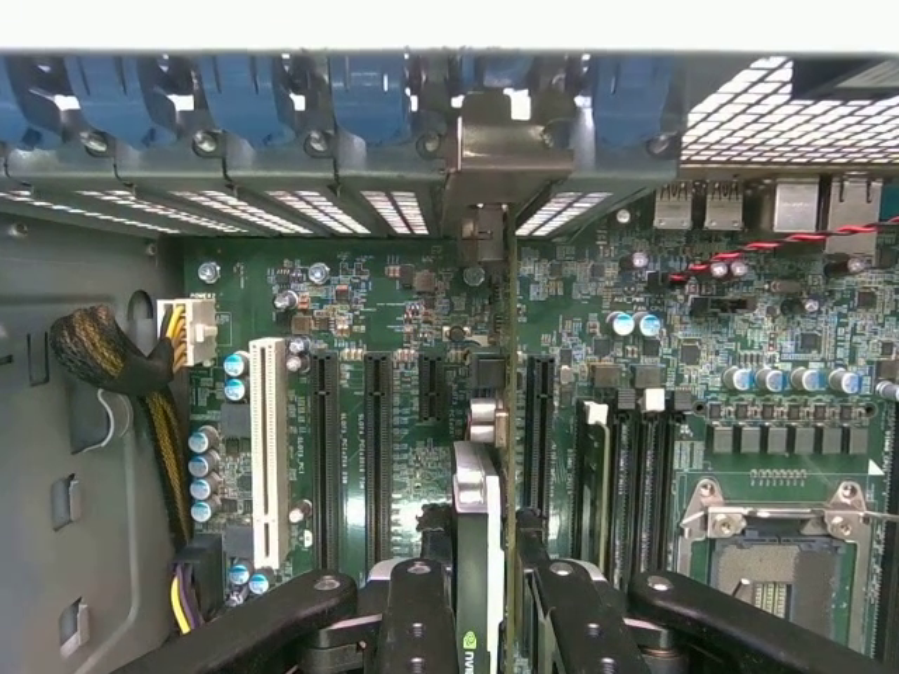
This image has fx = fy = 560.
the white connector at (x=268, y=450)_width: 13 mm
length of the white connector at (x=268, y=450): 87 mm
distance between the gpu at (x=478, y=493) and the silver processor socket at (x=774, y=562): 158 mm
